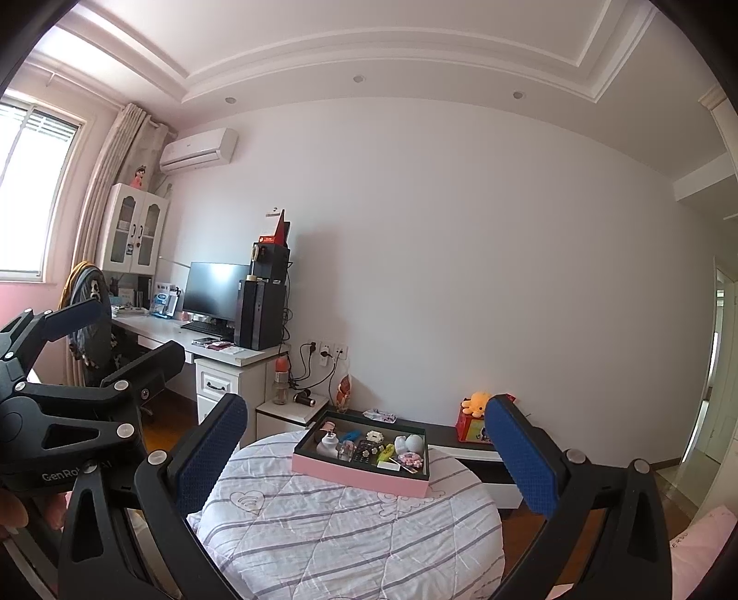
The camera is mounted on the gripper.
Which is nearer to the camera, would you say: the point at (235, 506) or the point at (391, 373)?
the point at (235, 506)
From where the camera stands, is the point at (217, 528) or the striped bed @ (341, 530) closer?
the point at (217, 528)
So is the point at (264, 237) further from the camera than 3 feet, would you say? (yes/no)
yes
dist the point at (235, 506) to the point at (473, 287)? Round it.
5 feet
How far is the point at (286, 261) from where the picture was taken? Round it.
5 feet
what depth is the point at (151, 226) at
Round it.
6 feet
